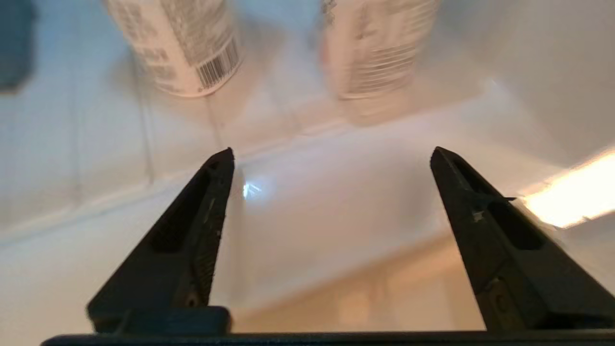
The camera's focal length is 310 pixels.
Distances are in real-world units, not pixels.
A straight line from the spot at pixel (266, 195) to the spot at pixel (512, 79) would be 5 inches long.
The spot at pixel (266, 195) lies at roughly 5 inches from the camera.
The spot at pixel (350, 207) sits 5 inches from the camera.
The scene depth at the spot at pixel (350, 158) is 5 inches.
